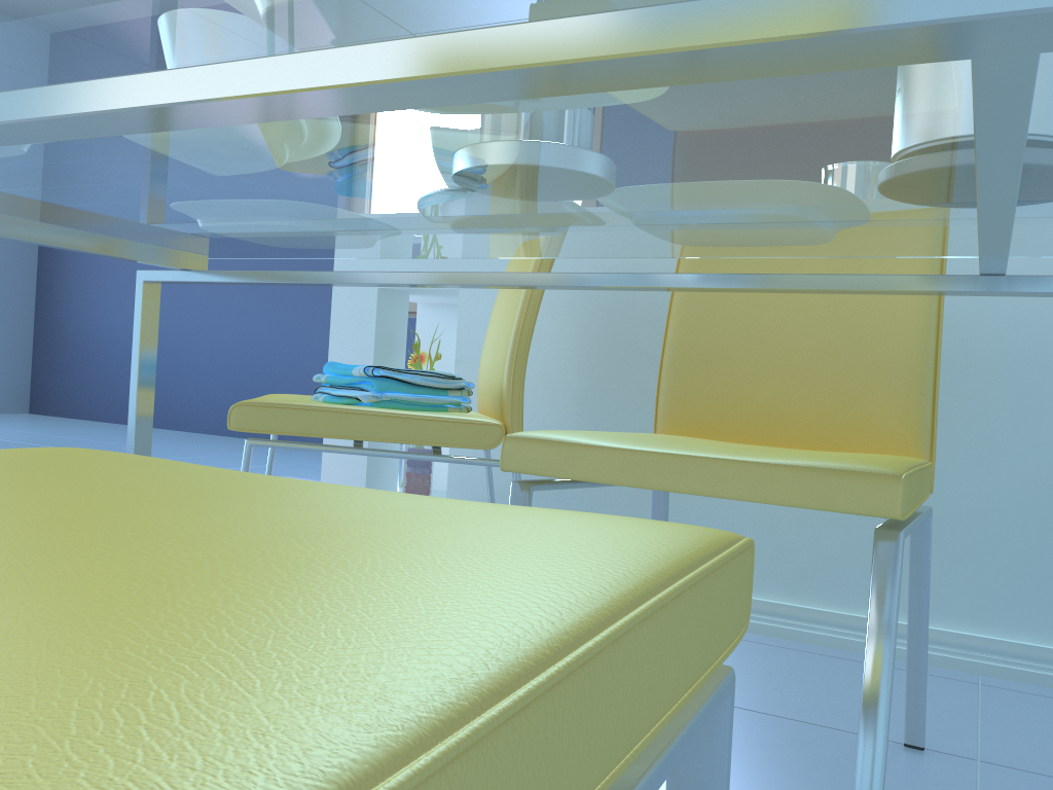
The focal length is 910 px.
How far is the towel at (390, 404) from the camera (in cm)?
147.1
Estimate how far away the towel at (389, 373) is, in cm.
146.6
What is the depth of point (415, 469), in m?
2.341
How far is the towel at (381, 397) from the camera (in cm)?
146.5
